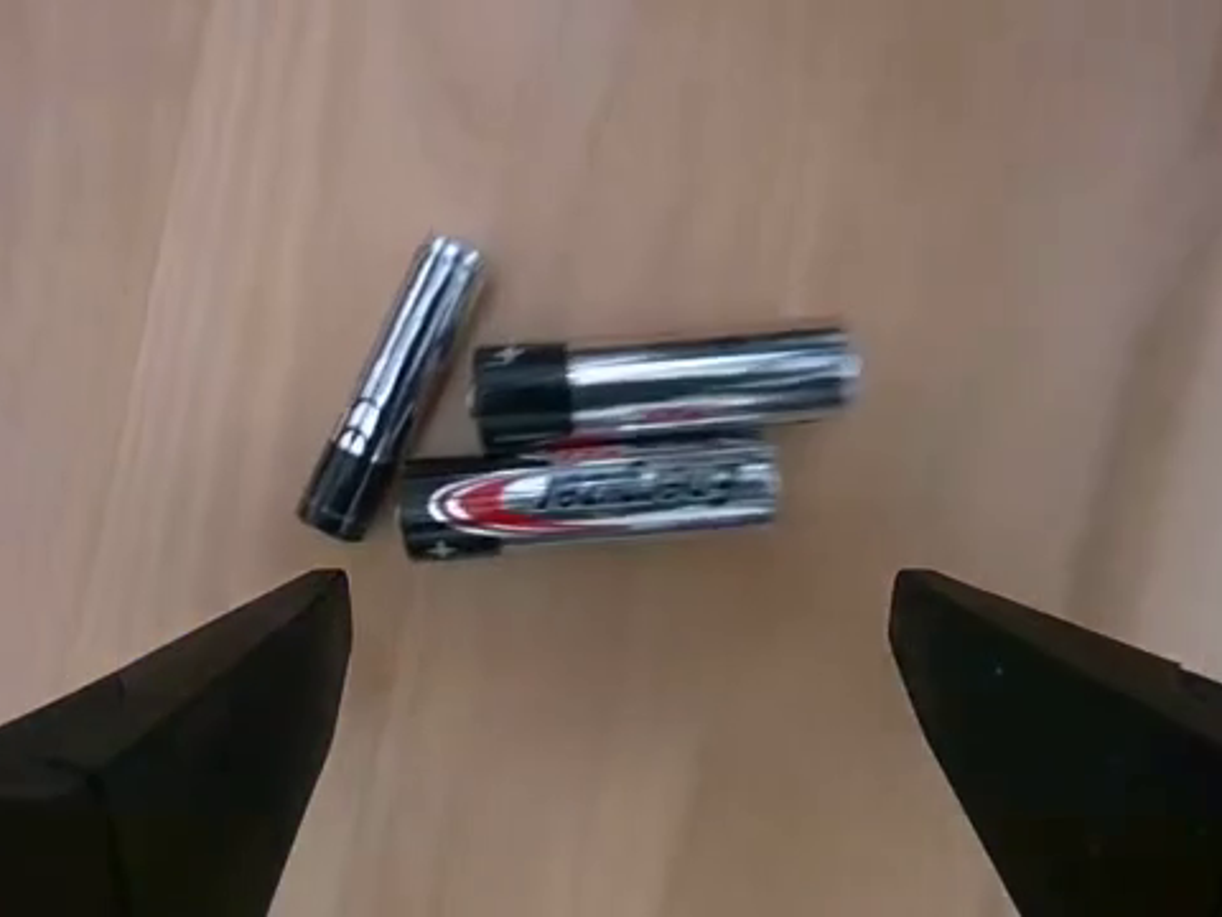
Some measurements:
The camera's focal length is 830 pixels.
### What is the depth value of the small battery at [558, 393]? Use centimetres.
Somewhere near 11.0 centimetres.

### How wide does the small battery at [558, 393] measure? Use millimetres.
Something like 12 millimetres.

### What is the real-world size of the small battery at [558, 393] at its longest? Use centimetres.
close to 5.2 centimetres

